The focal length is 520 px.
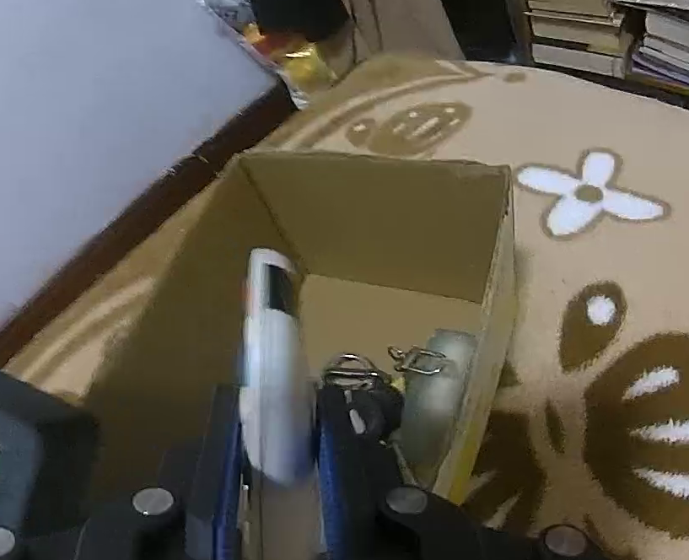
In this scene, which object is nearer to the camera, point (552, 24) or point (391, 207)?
point (391, 207)

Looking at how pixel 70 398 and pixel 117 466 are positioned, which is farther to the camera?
pixel 70 398

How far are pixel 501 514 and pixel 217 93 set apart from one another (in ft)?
3.881

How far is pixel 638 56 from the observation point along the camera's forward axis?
2.806 ft

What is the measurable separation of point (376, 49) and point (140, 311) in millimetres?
1021

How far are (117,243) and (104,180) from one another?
0.161 meters

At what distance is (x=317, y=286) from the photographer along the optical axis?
33.6cm

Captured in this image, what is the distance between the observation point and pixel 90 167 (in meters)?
1.050

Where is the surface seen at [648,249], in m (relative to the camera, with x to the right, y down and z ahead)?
(0.192, -0.018, 0.287)

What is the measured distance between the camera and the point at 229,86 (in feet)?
3.951

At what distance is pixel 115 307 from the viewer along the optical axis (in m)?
0.410

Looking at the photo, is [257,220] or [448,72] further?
[448,72]

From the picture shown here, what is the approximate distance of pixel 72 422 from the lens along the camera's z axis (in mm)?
114

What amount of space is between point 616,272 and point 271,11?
36.39 inches

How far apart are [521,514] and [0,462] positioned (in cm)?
22.0

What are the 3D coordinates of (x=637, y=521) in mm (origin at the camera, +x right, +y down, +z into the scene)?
(143, 114, 201)

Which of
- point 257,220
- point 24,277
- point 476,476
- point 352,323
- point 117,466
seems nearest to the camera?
point 117,466

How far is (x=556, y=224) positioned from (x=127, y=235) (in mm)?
1079

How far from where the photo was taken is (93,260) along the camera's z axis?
1.134m

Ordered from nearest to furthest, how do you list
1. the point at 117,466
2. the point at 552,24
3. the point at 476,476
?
the point at 117,466 < the point at 476,476 < the point at 552,24

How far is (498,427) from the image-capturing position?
25.3 cm

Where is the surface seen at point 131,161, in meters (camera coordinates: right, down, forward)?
(-0.491, -0.277, 1.118)

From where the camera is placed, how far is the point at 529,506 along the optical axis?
22.4 centimetres
